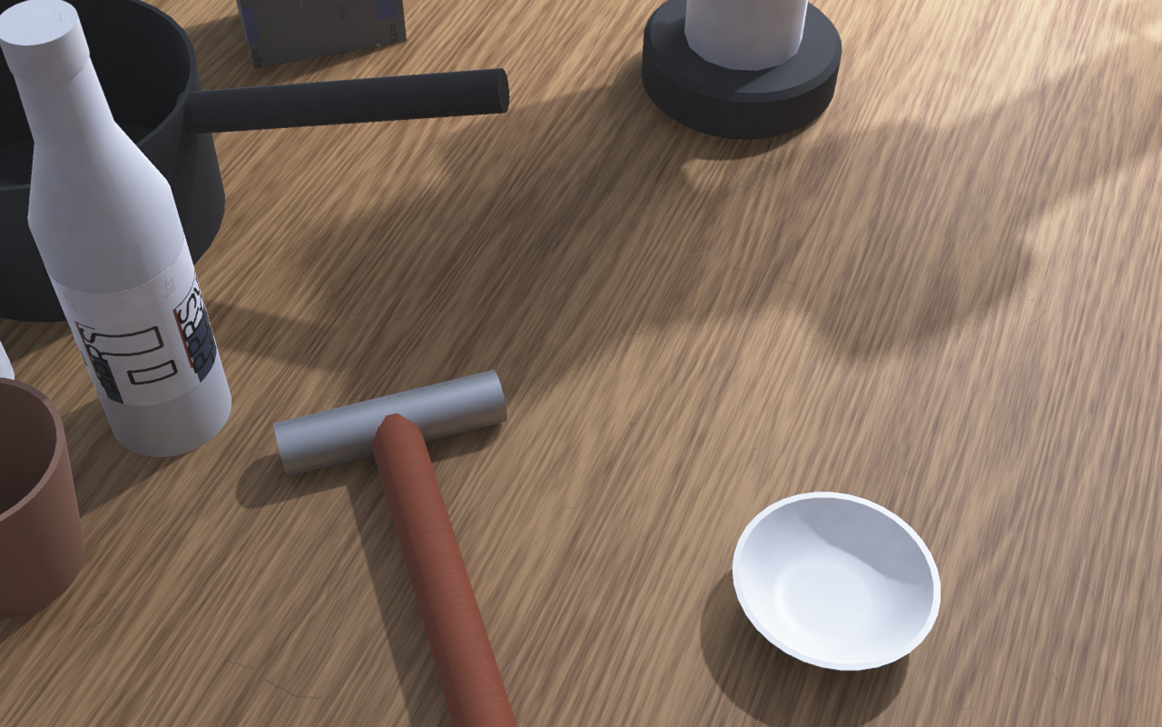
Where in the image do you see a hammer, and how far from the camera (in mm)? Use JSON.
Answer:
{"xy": [420, 518], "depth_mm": 605}

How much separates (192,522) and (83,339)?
0.328 feet

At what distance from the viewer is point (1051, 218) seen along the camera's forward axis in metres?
0.778

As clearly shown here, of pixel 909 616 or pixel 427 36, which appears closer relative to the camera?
pixel 909 616

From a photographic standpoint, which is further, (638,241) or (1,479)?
(638,241)

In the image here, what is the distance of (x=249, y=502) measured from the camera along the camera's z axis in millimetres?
641

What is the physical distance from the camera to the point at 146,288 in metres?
0.578

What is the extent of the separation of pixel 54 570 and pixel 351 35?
16.46 inches

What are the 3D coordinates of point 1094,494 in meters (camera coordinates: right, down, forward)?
(0.249, 0.064, 0.649)

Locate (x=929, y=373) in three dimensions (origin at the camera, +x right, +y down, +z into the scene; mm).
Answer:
(181, 5, 699)

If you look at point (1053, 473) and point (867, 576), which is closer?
point (867, 576)

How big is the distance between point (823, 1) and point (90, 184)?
55.4 centimetres

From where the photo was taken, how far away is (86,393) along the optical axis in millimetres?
684

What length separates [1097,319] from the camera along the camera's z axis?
28.57 inches

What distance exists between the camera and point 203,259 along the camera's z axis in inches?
29.46

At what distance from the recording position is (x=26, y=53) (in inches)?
19.53

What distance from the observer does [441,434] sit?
2.152 ft

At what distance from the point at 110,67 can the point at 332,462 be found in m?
0.307
